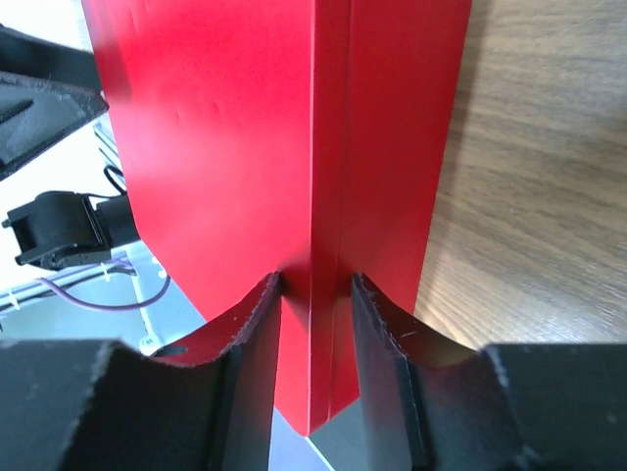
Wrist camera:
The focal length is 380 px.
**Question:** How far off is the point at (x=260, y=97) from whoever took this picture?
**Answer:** 0.122 metres

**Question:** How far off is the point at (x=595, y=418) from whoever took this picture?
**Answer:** 0.031 metres

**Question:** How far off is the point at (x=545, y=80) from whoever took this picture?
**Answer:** 0.120 metres

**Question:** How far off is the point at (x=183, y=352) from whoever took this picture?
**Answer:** 0.068 metres

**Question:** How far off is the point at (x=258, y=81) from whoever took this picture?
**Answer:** 0.121 metres

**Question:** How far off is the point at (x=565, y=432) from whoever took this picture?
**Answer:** 0.031 metres

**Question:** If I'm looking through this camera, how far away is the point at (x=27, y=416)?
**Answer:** 0.032 metres

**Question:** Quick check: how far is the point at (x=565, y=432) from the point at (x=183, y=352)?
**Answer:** 0.057 metres

